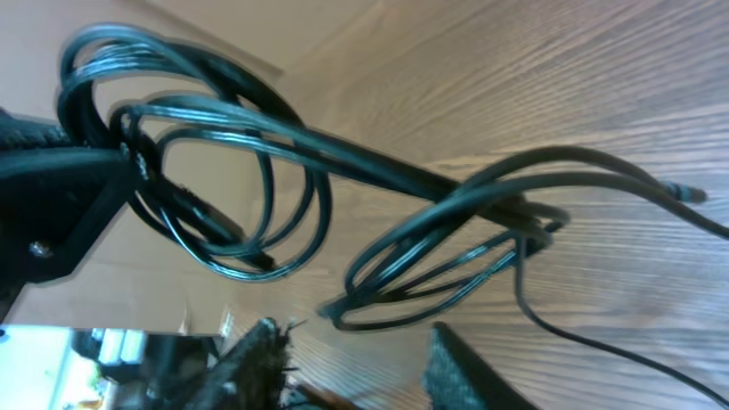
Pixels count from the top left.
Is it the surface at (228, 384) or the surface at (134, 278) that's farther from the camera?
The surface at (134, 278)
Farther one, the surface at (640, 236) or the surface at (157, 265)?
The surface at (157, 265)
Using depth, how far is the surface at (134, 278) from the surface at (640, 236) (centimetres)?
95.7 centimetres
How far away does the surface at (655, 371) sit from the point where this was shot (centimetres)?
27.6 centimetres
